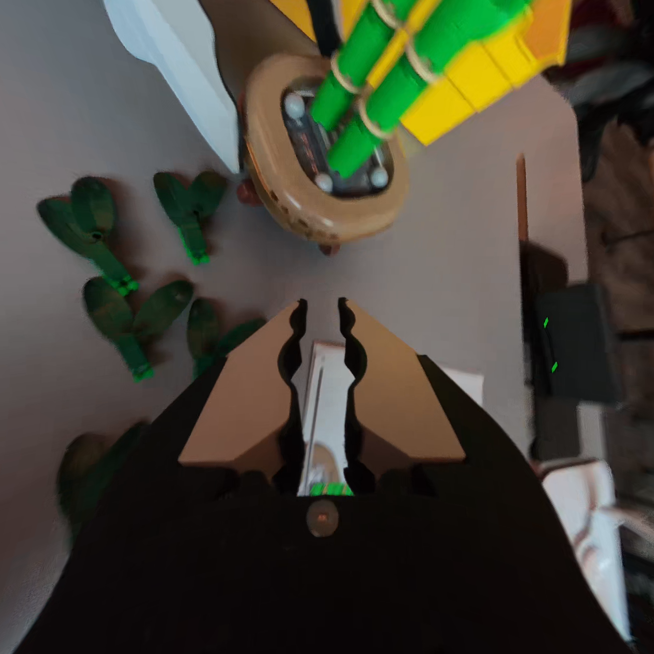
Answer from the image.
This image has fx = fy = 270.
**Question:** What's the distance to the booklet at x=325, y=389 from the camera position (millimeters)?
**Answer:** approximately 183 millimeters

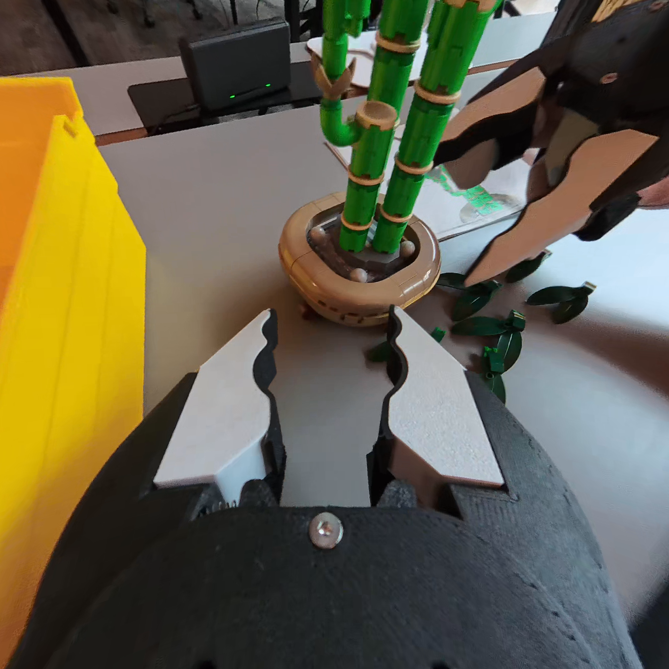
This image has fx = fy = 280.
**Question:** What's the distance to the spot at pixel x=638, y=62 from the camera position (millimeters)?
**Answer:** approximately 138 millimeters

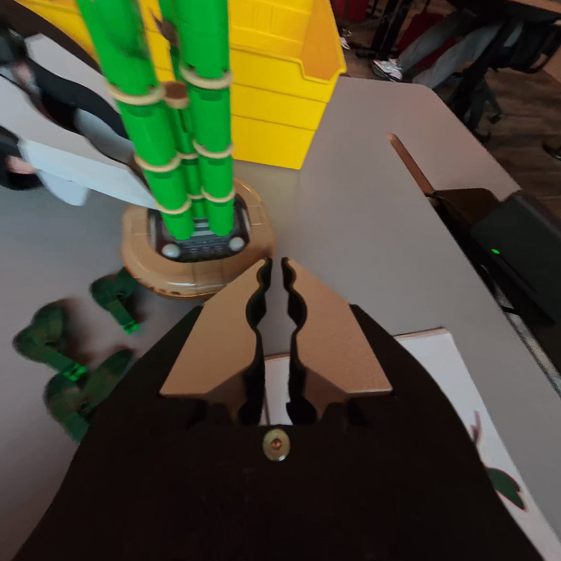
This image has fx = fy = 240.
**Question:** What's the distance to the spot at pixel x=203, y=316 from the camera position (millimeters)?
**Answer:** approximately 90 millimeters

